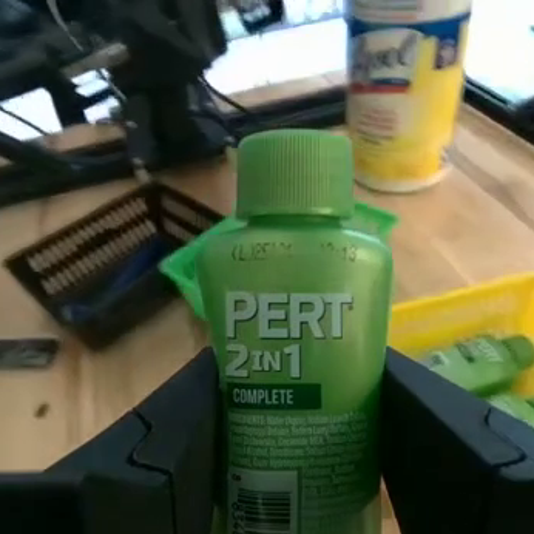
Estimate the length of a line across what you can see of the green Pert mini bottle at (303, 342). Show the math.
Physical size ≈ 3.1 cm
Edges: (213, 342), (386, 342)
Apparent size = 386 − 213 = 173 px
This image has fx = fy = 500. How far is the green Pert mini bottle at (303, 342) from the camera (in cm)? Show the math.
Depth = focal length × physical size ÷ apparent size = 500 × 3.1 ÷ 173 = 9.0 cm
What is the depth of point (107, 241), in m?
0.457
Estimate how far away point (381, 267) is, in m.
0.089
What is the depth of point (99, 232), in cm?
45.3
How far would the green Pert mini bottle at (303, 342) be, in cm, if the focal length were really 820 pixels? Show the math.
Depth = focal length × physical size ÷ apparent size = 820 × 3.1 ÷ 173 = 14.7 cm
